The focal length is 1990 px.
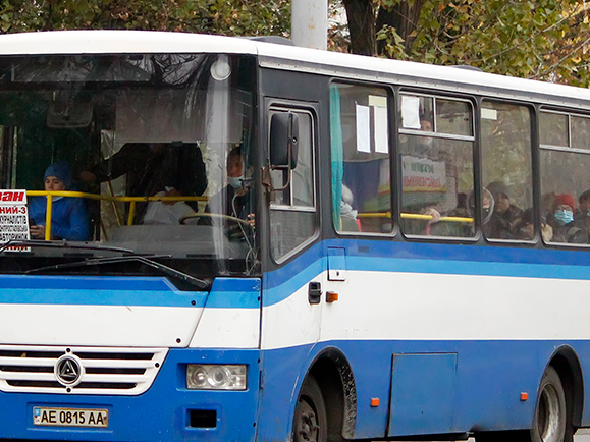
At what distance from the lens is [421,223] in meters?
15.4

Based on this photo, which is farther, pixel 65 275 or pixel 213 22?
pixel 213 22

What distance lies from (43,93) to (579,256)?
6017 mm

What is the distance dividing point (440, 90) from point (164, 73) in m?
3.13

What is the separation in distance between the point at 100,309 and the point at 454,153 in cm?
381

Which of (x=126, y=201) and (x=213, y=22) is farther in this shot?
(x=213, y=22)

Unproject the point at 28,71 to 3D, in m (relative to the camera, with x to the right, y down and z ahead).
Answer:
(-1.85, -1.04, 13.72)

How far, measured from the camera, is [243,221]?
13161 mm

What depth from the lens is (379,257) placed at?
14.8 m

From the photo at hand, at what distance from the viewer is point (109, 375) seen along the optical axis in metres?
13.2

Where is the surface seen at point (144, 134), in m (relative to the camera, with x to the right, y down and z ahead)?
(-1.01, -0.58, 13.32)

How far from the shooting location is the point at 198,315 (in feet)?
42.9

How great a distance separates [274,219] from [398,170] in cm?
197

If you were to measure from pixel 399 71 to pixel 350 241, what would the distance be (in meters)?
1.57

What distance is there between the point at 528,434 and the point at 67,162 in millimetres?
5666

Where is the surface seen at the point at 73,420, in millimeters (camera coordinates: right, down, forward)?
(-1470, 1325, 13184)

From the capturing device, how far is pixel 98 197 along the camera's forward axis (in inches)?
523

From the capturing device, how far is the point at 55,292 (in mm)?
13257

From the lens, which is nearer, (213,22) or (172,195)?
(172,195)

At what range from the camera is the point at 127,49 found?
1344 cm

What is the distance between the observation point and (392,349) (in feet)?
49.3
